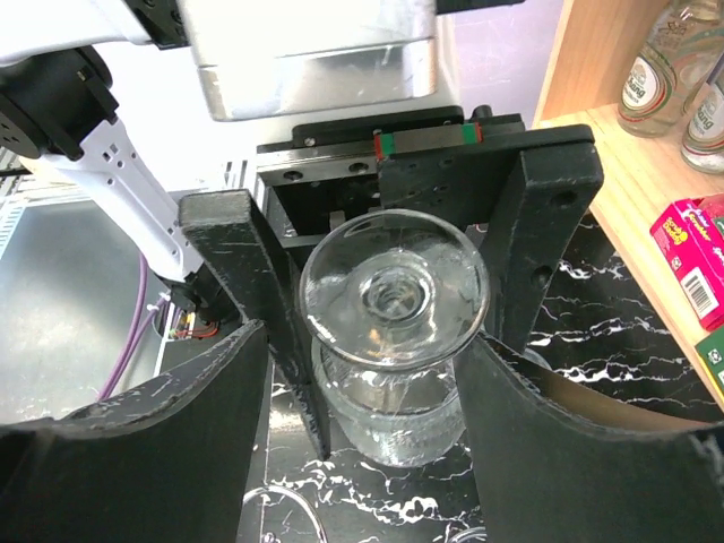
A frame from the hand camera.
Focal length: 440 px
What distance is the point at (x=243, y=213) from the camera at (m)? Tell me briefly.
Close to 0.119m.
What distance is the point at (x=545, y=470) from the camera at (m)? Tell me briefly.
Close to 0.075m.
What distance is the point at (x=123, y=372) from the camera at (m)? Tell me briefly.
Close to 0.630m.
